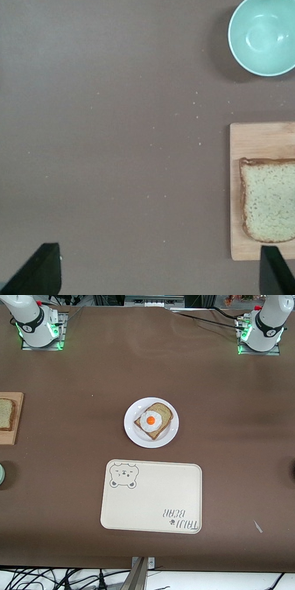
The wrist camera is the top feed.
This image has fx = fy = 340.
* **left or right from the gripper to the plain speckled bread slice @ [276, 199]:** Right
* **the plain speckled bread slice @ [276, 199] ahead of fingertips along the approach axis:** 37.9 cm
